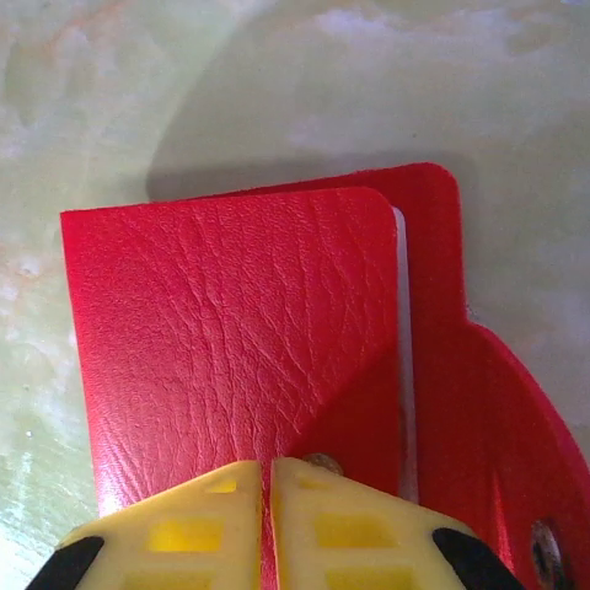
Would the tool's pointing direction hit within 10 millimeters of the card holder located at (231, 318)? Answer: Nope.
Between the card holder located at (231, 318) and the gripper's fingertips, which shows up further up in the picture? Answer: The card holder located at (231, 318).
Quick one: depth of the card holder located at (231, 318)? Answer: ~92 millimeters.
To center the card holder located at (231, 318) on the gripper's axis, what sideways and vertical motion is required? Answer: Left by 7 millimeters / up by 29 millimeters.
